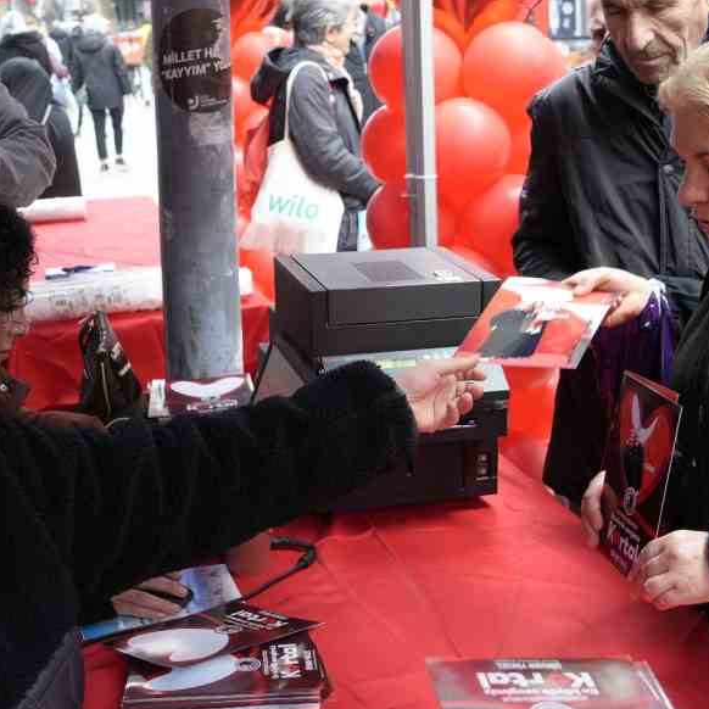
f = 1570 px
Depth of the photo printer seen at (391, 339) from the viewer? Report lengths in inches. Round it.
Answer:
82 in.
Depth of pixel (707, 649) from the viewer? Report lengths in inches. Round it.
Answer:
68 in.
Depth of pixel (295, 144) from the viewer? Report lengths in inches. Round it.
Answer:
164 in.
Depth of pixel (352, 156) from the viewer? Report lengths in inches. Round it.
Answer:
163 in.
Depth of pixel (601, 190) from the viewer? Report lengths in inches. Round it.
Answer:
93 in.
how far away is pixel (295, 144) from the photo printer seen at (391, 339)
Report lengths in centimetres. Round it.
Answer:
Around 218 cm.
